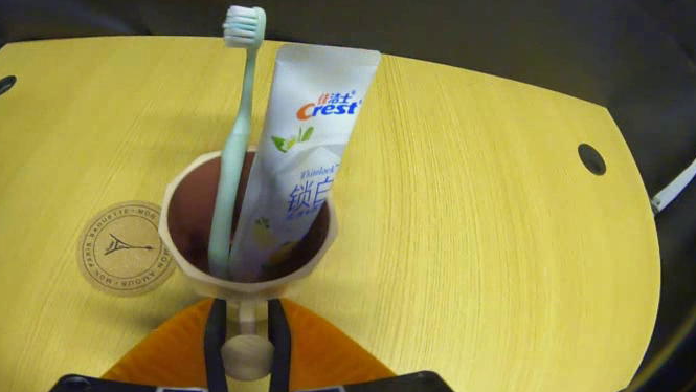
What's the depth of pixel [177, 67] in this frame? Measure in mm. Around 296 mm.
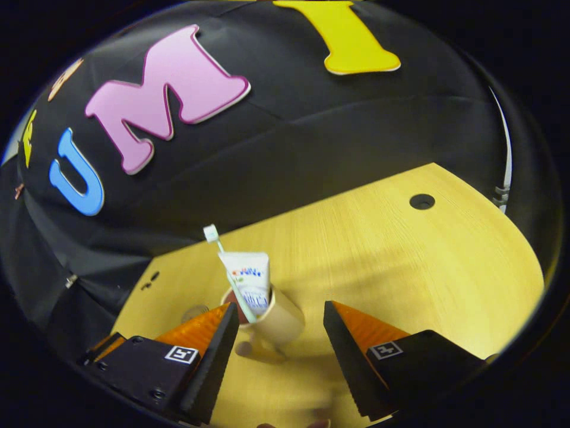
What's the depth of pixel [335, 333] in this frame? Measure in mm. Around 100 mm.
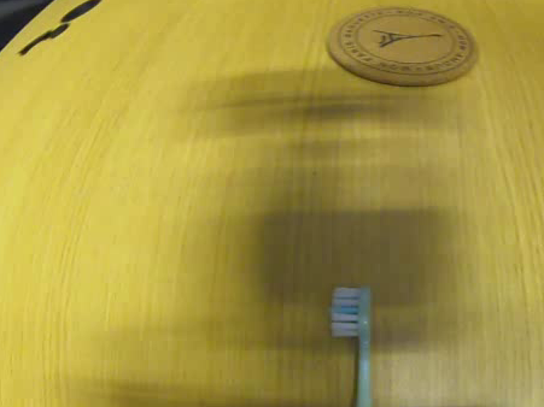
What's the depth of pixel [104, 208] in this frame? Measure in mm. Around 198 mm.
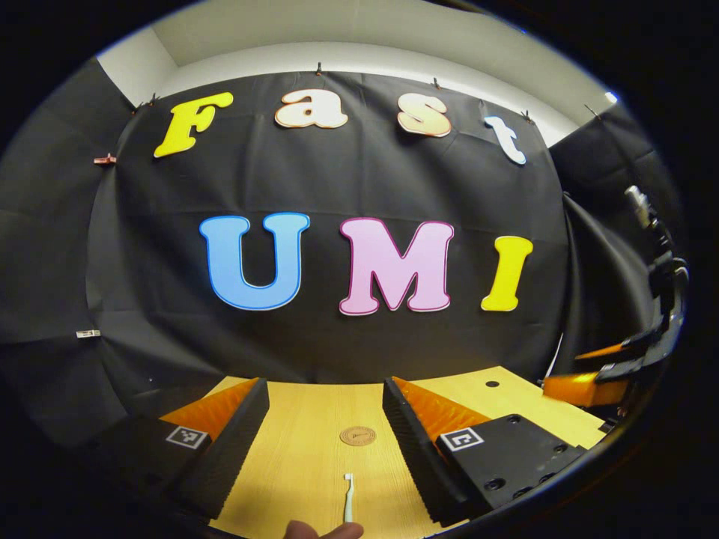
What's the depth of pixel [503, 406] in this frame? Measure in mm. Around 546 mm.
